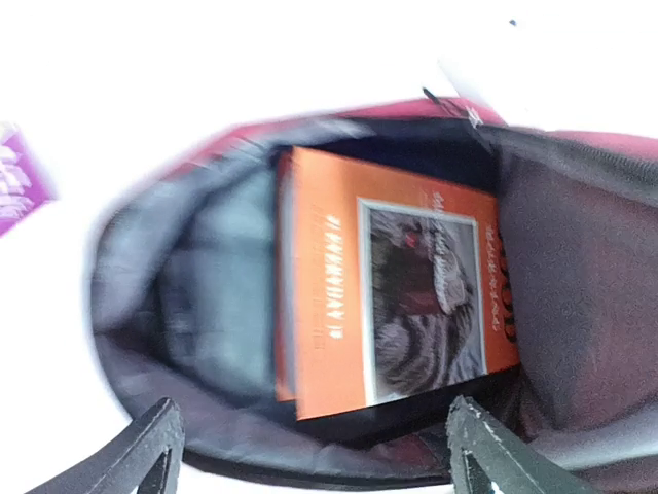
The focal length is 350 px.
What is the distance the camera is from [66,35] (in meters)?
0.201

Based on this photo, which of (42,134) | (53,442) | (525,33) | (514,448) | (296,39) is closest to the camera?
(514,448)

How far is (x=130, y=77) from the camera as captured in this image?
22.6 centimetres

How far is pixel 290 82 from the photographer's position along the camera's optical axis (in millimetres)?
291

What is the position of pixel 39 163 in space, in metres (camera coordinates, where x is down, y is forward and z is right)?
(-0.055, 0.189, -0.199)

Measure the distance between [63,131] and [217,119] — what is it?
122mm

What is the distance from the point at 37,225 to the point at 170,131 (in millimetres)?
120

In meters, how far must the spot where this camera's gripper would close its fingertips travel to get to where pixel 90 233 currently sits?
0.200

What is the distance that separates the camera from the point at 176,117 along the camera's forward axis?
241mm

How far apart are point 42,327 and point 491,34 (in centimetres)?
72.1

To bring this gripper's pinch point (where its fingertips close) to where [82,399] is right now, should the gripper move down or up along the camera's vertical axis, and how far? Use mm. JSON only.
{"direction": "down", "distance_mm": 57}

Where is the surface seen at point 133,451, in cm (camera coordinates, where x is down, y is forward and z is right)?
(4.9, 6.3, -4.3)

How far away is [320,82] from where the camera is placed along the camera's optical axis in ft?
1.003

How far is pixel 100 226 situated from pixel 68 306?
0.059 meters

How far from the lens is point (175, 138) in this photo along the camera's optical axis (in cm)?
23.9

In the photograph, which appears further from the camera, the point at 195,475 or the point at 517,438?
the point at 195,475

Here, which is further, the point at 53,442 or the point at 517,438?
the point at 53,442

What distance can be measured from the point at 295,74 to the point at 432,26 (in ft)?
0.846

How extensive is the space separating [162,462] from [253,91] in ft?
0.890

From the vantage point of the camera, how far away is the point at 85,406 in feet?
0.603

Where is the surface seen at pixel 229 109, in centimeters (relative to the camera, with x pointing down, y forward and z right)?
(-10.5, 26.2, -7.2)

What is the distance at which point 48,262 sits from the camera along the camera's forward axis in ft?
0.614

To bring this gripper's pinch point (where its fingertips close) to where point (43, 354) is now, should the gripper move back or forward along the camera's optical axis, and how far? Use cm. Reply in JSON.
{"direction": "forward", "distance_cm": 8.2}

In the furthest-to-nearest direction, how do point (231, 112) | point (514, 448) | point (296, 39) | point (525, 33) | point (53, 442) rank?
point (525, 33)
point (296, 39)
point (231, 112)
point (53, 442)
point (514, 448)

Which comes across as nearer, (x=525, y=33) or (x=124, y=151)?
(x=124, y=151)

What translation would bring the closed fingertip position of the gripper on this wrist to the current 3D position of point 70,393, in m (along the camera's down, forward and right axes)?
(0.052, 0.087, -0.170)

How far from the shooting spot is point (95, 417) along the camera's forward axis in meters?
0.185
